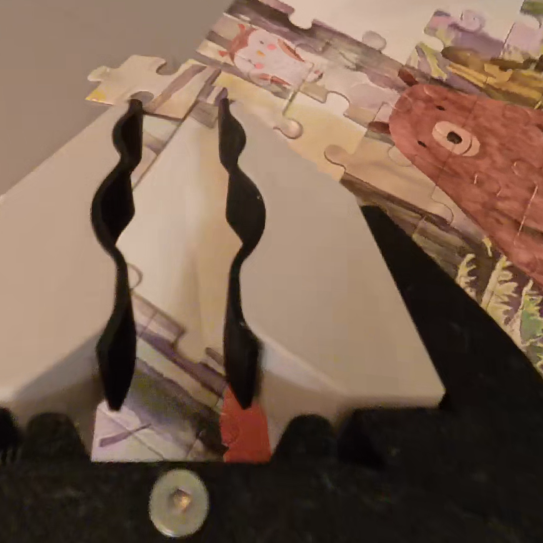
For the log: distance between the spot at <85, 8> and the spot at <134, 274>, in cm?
12 cm

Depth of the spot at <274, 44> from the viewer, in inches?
8 in

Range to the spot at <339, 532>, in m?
0.06 m

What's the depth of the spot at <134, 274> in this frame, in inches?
7 in

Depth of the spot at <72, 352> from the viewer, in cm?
7 cm

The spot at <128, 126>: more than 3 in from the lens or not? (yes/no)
yes

